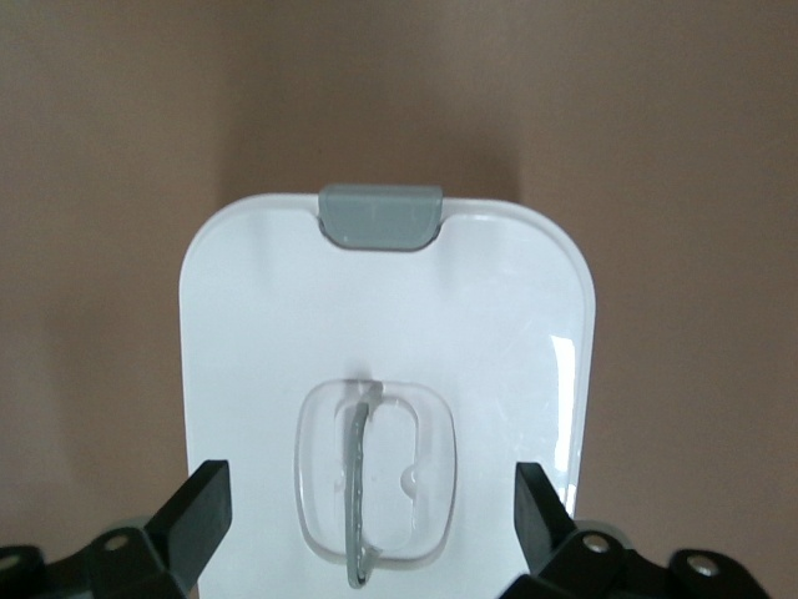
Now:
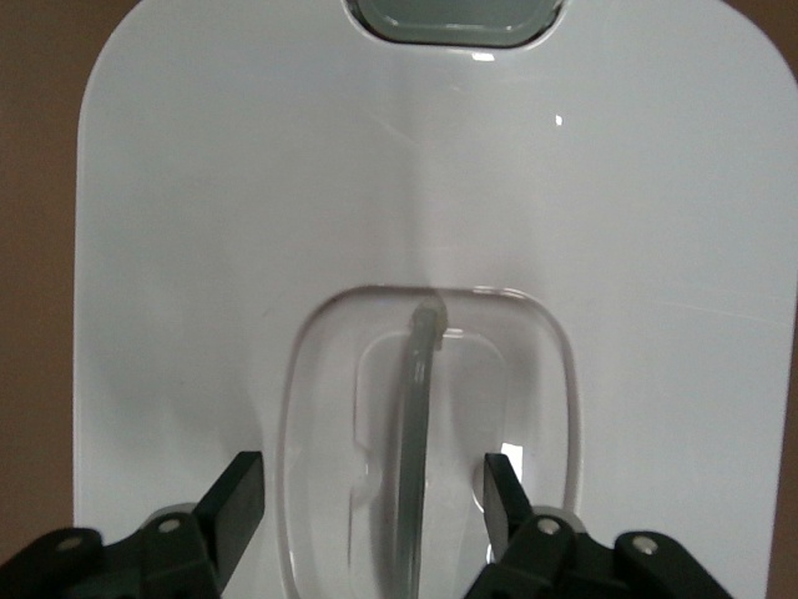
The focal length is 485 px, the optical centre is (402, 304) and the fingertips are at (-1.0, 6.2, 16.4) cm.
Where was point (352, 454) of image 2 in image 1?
[334, 464]
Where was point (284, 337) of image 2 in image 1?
[295, 404]
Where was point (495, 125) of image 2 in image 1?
[405, 293]
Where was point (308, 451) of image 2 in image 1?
[311, 462]
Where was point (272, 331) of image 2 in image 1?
[289, 401]
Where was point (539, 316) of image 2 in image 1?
[434, 395]
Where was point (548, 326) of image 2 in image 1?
[439, 401]
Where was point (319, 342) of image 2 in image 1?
[315, 405]
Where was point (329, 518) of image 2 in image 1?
[324, 496]
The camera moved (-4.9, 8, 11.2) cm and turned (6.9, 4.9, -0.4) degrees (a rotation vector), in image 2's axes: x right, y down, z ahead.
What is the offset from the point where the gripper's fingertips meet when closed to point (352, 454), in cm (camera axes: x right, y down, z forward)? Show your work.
Match in image 1: (334, 464)
Lens distortion: small
Corrected for the turn = (334, 464) rotated by (-6.9, -4.9, 0.4) degrees = (285, 534)
Disparity in y = 534 - 454 = 80 px
Pixels from centre = 534 - 304 = 230 px
Depth = (focal length * move down - pixels from centre * move ahead) / disparity = (485 * 8 - 230 * 11.2) / 80 = (3880 - 2576) / 80 = 1304 / 80 = 16.3 cm
Right of the camera = (x - centre x) * depth / focal length = (352 - 402) * 16.3 / 485 = -1.7 cm
Down from the camera = (y - centre y) * depth / focal length = (454 - 304) * 16.3 / 485 = 5.0 cm
From the fingertips = (right, down, depth) - fingertips = (-1.7, 5.0, 16.3) - (-1.0, 6.2, 16.4) = (-0.7, -1.2, -0.1) cm
If I closed now, would that point be between the fingertips? maybe
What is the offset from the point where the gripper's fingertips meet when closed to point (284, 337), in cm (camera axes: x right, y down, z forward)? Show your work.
Match in image 1: (295, 404)
Lens distortion: small
Corrected for the turn = (295, 404) rotated by (-6.9, -4.9, 0.4) degrees = (245, 469)
Disparity in y = 469 - 337 = 132 px
Pixels from centre = 469 - 304 = 165 px
Depth = (focal length * move down - pixels from centre * move ahead) / disparity = (485 * 8 - 165 * 11.2) / 132 = (3880 - 1848) / 132 = 2032 / 132 = 15.4 cm
Right of the camera = (x - centre x) * depth / focal length = (284 - 402) * 15.4 / 485 = -3.7 cm
Down from the camera = (y - centre y) * depth / focal length = (337 - 304) * 15.4 / 485 = 1.0 cm
From the fingertips = (right, down, depth) - fingertips = (-3.7, 1.0, 15.4) - (-1.0, 6.2, 16.4) = (-2.7, -5.2, -1.0) cm
If I closed now, would that point be between the fingertips? no
